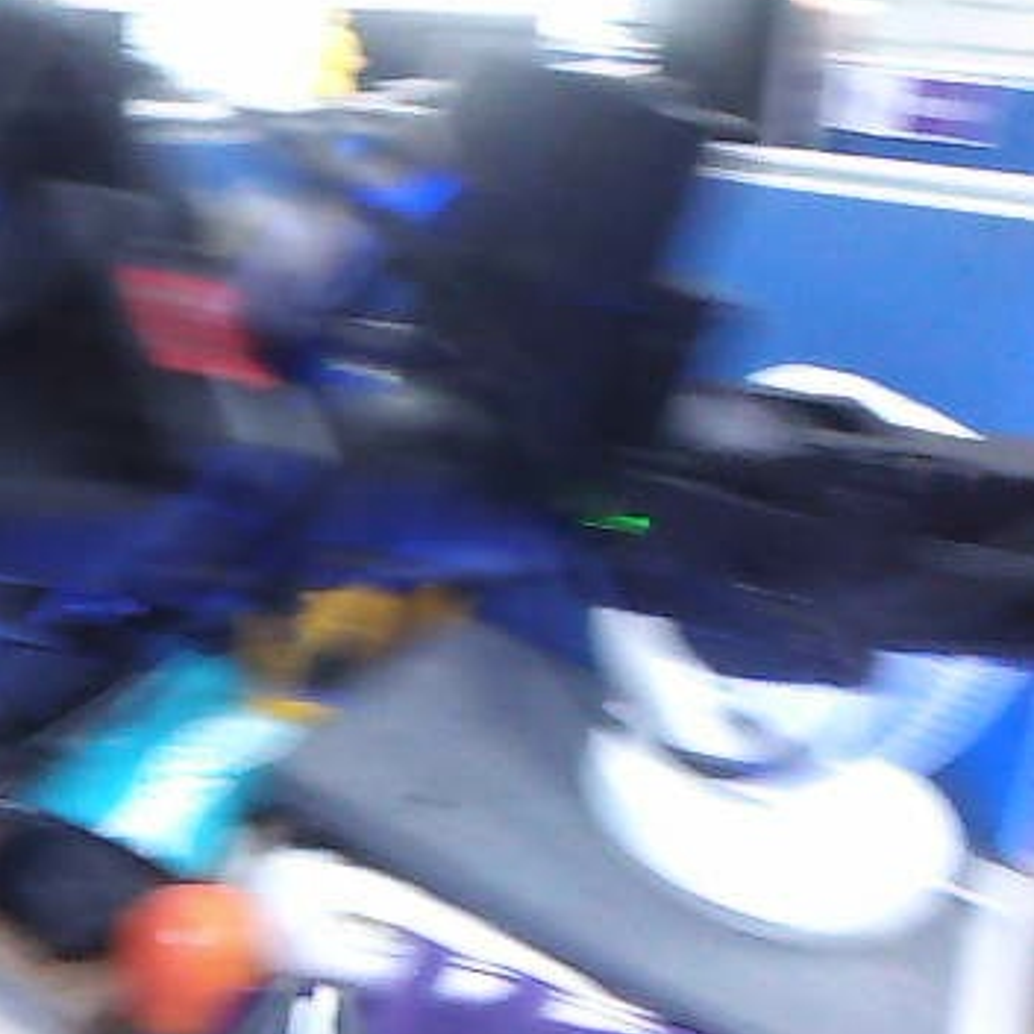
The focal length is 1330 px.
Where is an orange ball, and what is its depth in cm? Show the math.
Position in the image: (192, 950)
Endpoints: (113, 960), (265, 960)
Span in pixels = 265 − 113 = 152 px
Physical span ≈ 8.2 cm
Distance from the camera = focal length × physical span ÷ span in pixels = 1330 × 8.2 ÷ 152 = 71.7 cm
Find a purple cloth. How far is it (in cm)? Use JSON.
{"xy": [503, 1026], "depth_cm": 68.0}
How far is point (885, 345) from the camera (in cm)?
84.4
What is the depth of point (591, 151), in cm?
26.6
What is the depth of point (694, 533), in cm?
28.0
